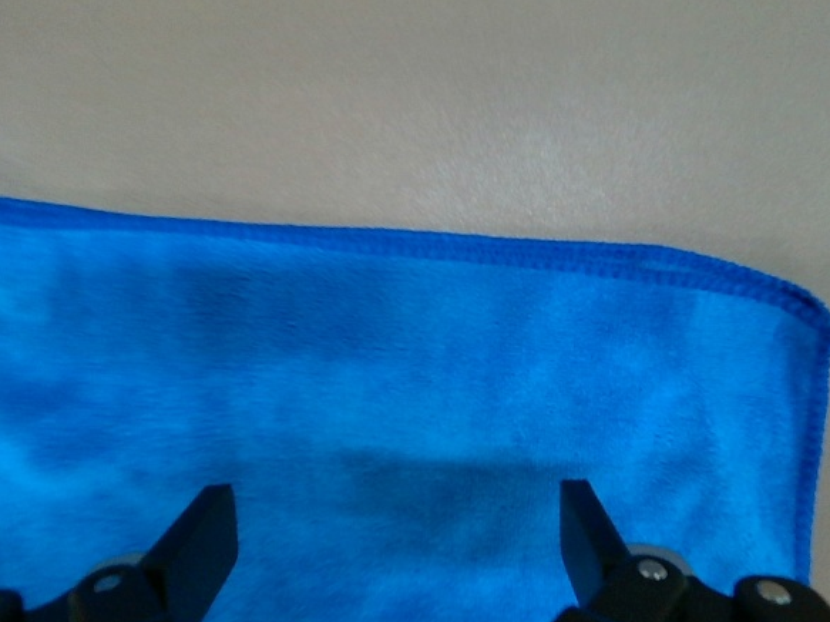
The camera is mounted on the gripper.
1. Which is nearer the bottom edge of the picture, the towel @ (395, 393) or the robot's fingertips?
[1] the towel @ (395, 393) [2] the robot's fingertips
[2]
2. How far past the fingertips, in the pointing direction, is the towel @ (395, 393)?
0.016 metres
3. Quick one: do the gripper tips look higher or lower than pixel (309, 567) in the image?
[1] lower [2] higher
[2]
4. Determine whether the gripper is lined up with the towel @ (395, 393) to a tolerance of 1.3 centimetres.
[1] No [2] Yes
[1]
